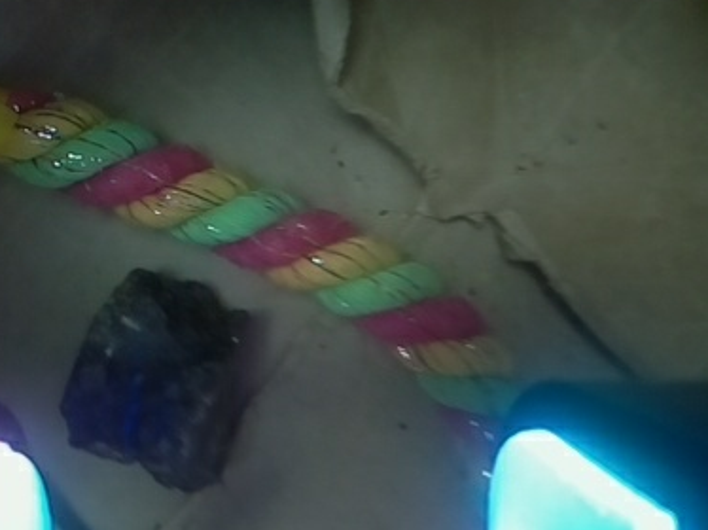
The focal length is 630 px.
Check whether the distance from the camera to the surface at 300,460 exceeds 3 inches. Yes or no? yes
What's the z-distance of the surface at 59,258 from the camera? 4.8 inches
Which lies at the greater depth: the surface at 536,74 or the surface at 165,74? the surface at 536,74
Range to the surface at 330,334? 5.5 inches
